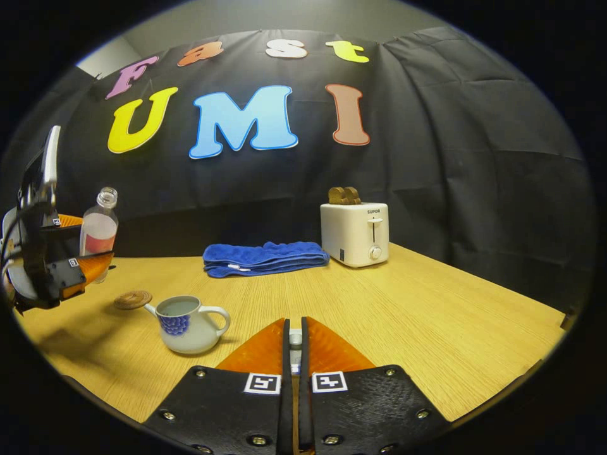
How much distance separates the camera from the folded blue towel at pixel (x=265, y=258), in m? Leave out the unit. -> 0.512
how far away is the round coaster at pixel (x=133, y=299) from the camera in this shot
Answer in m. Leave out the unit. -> 0.275
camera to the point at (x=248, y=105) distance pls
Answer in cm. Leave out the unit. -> 59.4
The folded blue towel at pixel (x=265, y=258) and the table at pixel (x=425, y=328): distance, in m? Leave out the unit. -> 0.413
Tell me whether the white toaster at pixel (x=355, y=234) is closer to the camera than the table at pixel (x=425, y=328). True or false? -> False
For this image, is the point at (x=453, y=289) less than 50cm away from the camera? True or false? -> True
